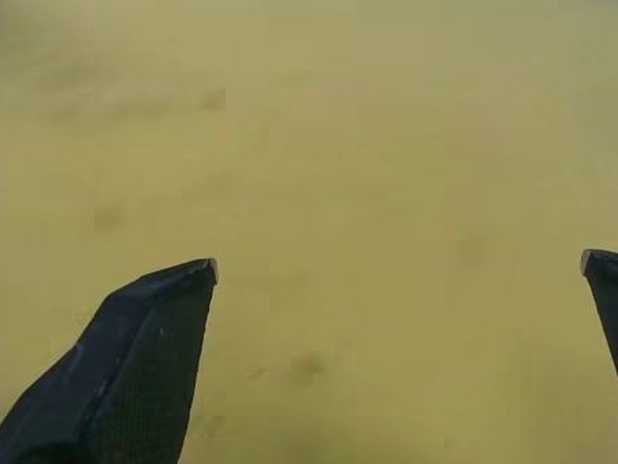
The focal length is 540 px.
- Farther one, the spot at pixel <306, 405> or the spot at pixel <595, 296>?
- The spot at pixel <306, 405>.
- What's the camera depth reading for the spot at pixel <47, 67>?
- 206 millimeters.
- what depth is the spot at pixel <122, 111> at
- 195 millimeters.
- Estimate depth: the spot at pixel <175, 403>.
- 85 millimeters.
